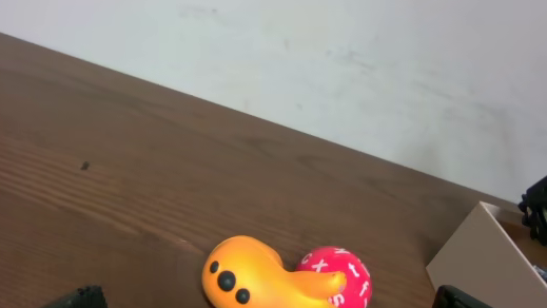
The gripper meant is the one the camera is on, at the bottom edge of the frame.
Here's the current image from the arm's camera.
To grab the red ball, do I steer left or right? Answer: Right
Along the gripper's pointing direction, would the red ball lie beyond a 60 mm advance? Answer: Yes
